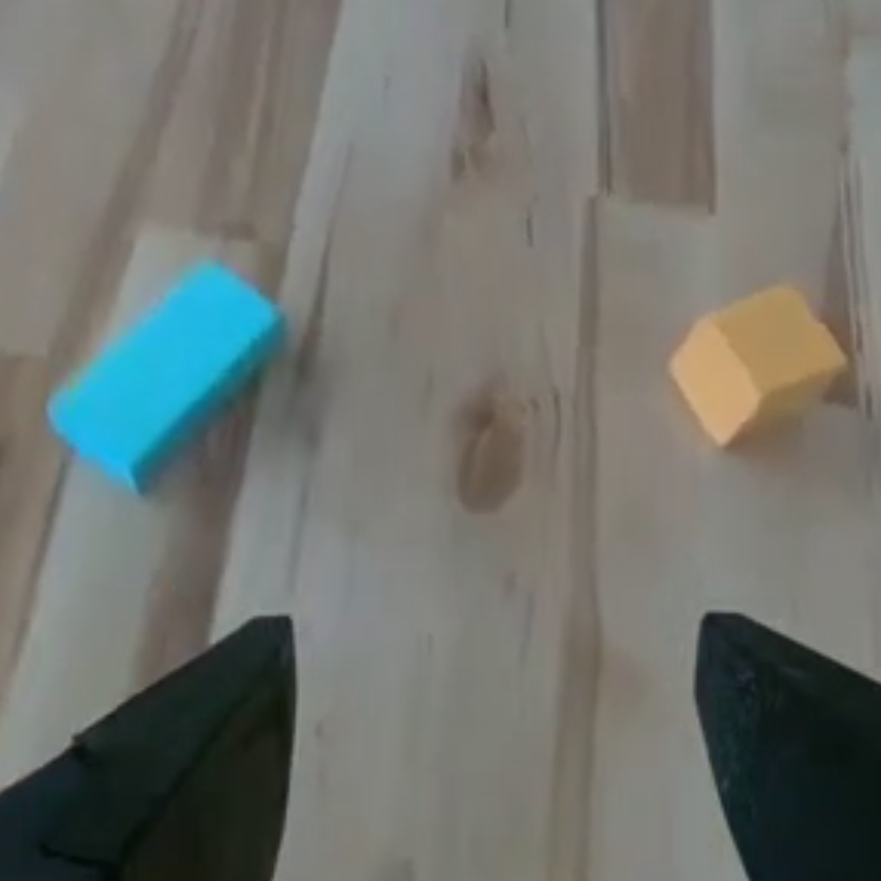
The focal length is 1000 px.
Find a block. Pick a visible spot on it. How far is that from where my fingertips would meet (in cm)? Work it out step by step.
Where the fingertips would meet: at (512, 667), depth ≈ 11.0 cm
Block: at (161, 377), depth ≈ 25.5 cm
Forward = object depth - fingertip depth = 25.5 - 11.0 = 14.5 cm
Right of the fingertips ≈ -7.6 cm
Down from the fingertips ≈ -4.9 cm
Straight-line distance = √(forward² + right² + down²) = √(14.5² + (-7.6)² + (-4.9)²) = 17.1 cm
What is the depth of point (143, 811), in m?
0.064
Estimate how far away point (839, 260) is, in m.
0.321
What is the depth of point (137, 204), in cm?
29.3
